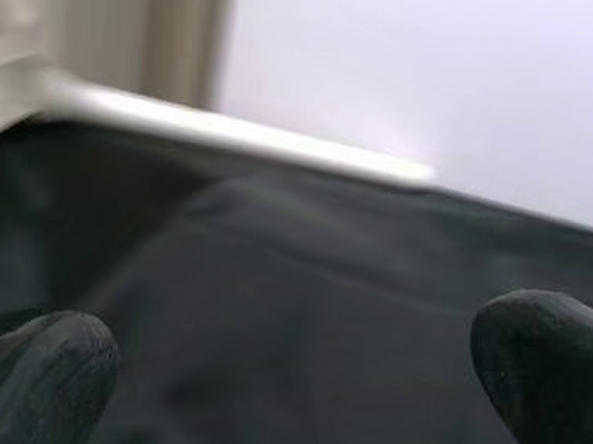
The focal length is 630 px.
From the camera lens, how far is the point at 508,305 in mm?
99

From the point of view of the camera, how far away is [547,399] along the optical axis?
0.084 meters

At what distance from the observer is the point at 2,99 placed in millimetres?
456

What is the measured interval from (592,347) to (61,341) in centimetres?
6.6

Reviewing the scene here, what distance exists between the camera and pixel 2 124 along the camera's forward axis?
0.455 m

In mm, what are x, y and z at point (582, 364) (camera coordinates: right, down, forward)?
(34, 17, 76)

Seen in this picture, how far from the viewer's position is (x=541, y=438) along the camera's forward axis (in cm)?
8.8

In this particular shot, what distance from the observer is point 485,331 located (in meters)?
0.102

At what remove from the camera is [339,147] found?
0.618m

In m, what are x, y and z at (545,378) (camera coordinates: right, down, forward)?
(0.032, 0.020, 0.083)

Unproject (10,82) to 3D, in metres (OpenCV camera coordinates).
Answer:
(-0.218, -0.106, 0.466)

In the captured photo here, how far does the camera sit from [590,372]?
76 millimetres

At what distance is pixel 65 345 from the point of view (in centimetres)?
7.9
